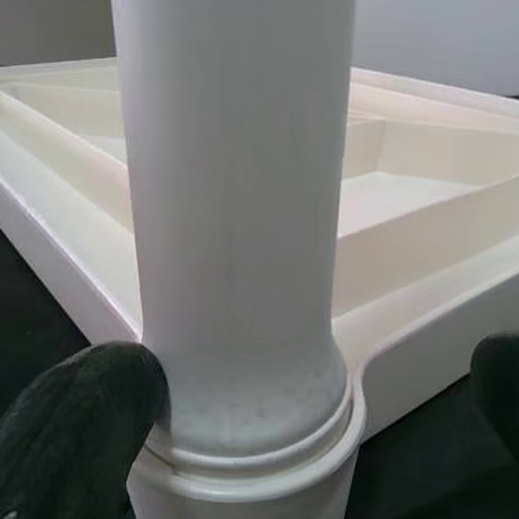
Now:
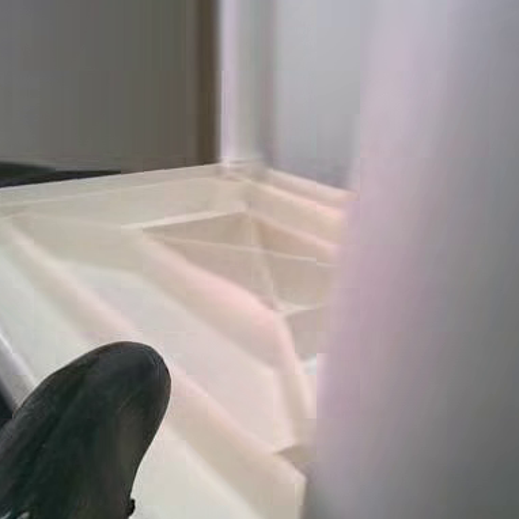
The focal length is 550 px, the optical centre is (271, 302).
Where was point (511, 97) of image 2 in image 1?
out of view
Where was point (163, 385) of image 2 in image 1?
on the gripper
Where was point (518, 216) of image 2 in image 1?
out of view
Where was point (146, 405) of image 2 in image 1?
on the gripper
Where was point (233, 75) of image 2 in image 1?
out of view
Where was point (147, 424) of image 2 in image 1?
on the gripper
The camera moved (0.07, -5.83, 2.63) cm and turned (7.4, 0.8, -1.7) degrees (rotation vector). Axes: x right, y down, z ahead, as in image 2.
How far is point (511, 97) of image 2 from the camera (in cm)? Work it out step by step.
In image 1: out of view, so can't triangulate
Depth ≈ 5.3 cm
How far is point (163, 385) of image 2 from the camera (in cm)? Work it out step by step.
In image 1: it moves with the camera, so can't triangulate
Depth ≈ 9.5 cm
